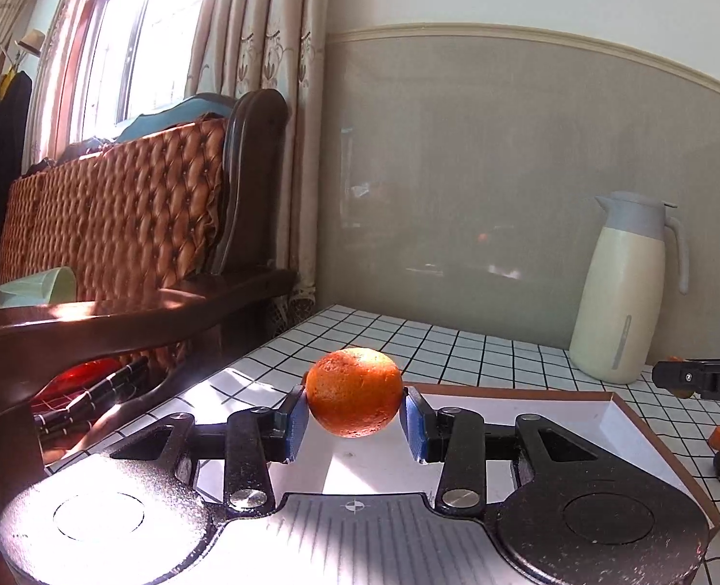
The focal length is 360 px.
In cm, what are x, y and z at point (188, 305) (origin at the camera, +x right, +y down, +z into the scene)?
(-21.3, 1.5, 41.5)

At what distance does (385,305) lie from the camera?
2.249ft

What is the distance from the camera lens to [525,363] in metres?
0.48

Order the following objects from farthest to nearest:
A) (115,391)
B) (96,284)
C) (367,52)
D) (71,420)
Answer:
1. (96,284)
2. (367,52)
3. (115,391)
4. (71,420)

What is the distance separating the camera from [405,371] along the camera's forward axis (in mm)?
443

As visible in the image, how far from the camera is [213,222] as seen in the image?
1.800 ft

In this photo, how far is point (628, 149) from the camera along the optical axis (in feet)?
1.50

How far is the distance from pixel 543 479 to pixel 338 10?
0.84 meters

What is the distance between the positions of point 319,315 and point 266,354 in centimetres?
17.8

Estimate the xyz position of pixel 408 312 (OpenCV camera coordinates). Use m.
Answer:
(0.090, 0.036, 0.672)

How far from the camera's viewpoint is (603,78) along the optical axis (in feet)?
1.46

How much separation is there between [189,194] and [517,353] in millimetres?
599

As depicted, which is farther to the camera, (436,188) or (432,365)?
(436,188)

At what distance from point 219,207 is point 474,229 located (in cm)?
43.2

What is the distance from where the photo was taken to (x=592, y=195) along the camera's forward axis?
505mm

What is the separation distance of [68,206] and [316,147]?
0.76 meters

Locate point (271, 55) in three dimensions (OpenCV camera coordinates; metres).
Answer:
(-0.174, -0.474, 0.598)

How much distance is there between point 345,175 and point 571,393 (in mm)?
535

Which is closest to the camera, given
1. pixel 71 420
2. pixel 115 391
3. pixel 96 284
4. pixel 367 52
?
pixel 71 420

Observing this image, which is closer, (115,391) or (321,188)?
(115,391)

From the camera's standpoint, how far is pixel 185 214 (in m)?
0.56

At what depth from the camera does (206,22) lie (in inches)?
23.90

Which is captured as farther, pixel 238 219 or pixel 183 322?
pixel 238 219
